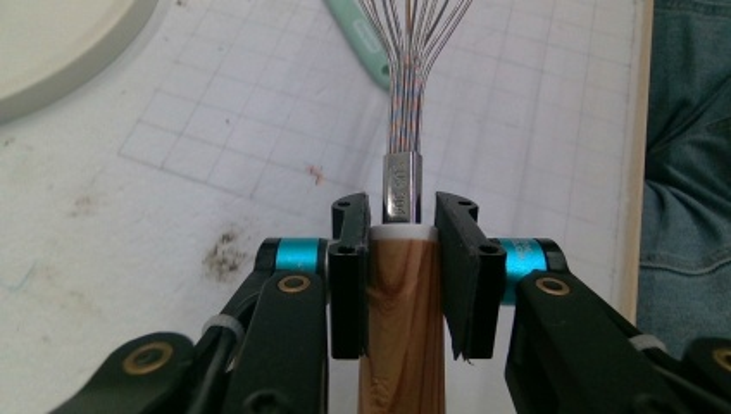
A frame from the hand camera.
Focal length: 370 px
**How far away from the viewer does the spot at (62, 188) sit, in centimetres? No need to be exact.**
roughly 17 centimetres

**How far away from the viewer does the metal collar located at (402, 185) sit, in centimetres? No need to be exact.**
roughly 9 centimetres

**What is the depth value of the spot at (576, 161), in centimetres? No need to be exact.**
roughly 18 centimetres

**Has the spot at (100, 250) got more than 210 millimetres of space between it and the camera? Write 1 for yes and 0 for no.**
0

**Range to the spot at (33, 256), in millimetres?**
roughly 162 millimetres

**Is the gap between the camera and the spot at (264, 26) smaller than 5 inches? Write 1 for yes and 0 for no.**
0

